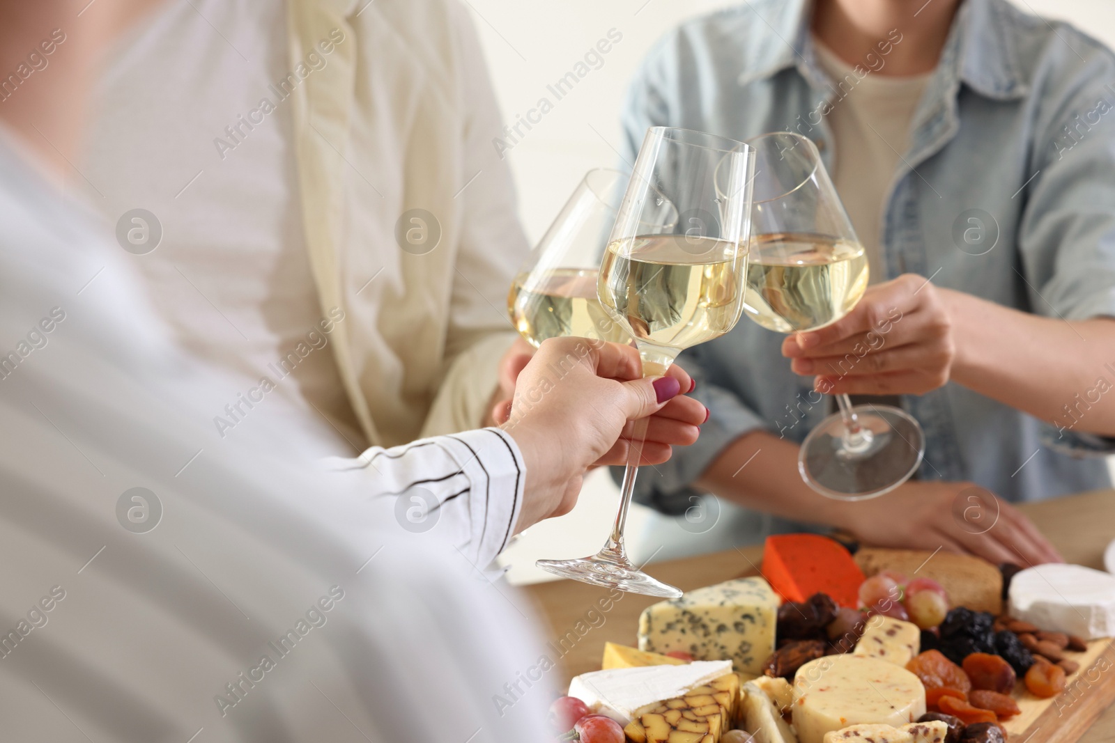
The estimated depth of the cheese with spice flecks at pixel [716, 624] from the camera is 0.668 meters.
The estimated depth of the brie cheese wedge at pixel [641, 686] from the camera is 0.583 meters.
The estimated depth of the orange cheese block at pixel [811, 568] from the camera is 0.742 meters.
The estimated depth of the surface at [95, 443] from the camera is 0.339 meters.
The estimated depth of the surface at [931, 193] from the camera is 1.008 meters.
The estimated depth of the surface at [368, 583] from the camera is 0.345 meters.
